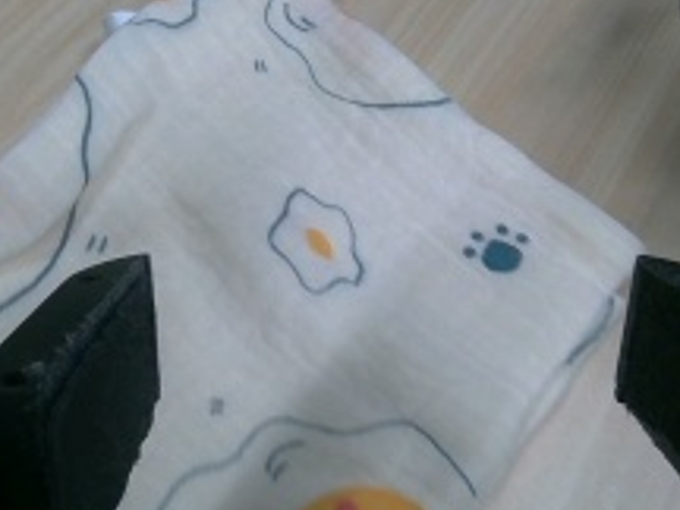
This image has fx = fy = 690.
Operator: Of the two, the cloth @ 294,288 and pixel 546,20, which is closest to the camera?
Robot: The cloth @ 294,288.
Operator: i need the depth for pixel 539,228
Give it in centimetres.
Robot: 19.0cm.
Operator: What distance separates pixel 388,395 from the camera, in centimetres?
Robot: 17.1cm.
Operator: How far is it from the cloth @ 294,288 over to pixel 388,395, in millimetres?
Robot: 36mm.
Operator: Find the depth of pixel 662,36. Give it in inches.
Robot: 10.3in.
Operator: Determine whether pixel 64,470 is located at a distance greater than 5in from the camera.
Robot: No.
